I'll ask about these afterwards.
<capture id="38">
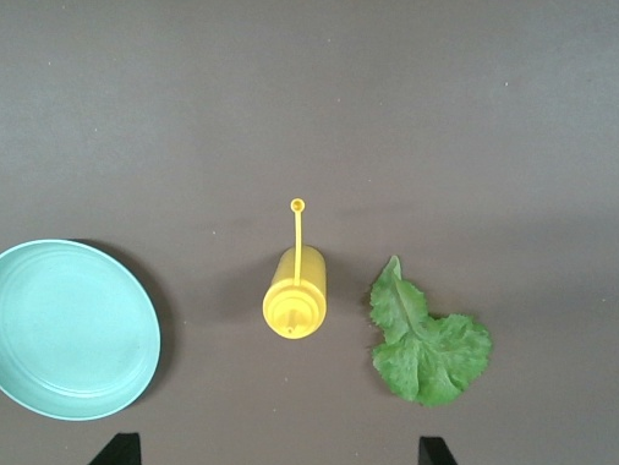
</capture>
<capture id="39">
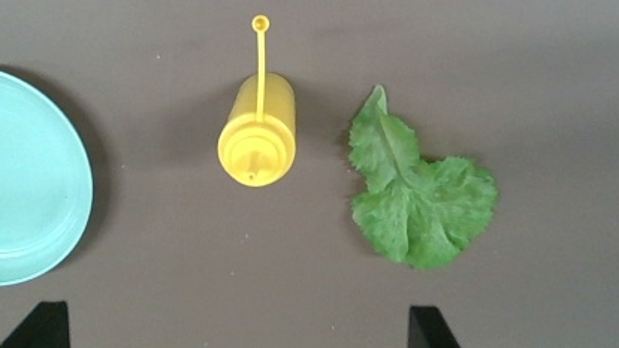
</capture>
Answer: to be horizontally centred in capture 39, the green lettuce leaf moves left.
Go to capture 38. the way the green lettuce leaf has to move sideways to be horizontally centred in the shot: left.
